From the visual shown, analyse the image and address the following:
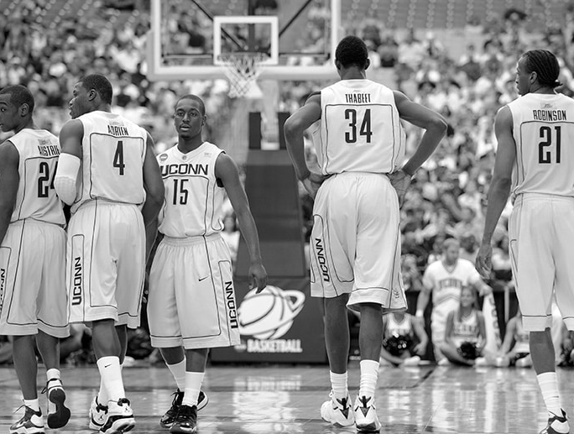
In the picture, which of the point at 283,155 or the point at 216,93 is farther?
the point at 216,93

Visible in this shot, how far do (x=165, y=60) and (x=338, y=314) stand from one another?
13.7 metres

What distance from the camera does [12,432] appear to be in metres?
13.4

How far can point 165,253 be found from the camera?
1390 cm

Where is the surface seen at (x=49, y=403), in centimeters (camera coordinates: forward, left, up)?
(1374, 156, -122)

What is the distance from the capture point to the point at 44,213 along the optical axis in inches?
547

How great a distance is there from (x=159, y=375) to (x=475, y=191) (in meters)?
11.5

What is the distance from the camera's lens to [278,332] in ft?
83.8

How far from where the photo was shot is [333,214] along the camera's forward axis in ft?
45.2

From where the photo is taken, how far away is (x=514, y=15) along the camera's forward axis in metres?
48.2

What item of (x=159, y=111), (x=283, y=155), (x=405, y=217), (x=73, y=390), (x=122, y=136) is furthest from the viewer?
(x=159, y=111)

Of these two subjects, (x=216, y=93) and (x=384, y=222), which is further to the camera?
(x=216, y=93)

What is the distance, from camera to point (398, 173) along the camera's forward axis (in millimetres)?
14078

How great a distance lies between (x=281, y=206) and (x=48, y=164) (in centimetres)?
1229

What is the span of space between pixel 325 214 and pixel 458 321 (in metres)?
12.8

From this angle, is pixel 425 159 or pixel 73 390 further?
pixel 73 390

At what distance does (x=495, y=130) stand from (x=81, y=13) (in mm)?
44643

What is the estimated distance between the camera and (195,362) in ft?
44.5

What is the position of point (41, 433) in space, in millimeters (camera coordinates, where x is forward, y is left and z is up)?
(13269, 1554, -1371)

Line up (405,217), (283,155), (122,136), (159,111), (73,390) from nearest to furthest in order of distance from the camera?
(122,136)
(73,390)
(283,155)
(405,217)
(159,111)

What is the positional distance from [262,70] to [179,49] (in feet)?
20.9

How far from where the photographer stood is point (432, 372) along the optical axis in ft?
78.8

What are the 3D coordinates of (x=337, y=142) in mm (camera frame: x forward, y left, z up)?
(13929, -338, 497)
